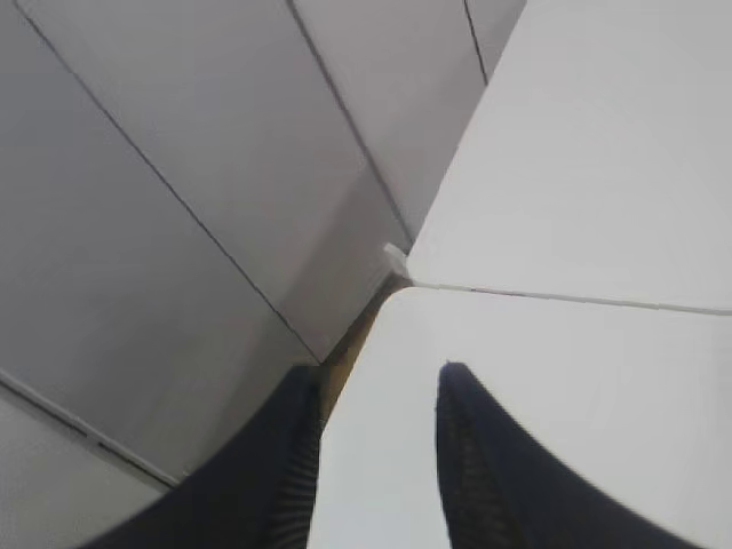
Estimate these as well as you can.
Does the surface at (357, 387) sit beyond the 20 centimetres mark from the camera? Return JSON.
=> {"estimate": true}
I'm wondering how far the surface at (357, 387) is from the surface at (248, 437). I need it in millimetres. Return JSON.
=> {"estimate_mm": 378}
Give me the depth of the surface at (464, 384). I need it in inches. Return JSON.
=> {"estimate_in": 4.2}
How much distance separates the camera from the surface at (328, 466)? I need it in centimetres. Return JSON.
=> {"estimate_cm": 41.7}
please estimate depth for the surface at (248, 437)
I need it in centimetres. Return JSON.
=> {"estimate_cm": 8.7}
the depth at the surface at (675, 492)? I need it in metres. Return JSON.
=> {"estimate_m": 0.315}
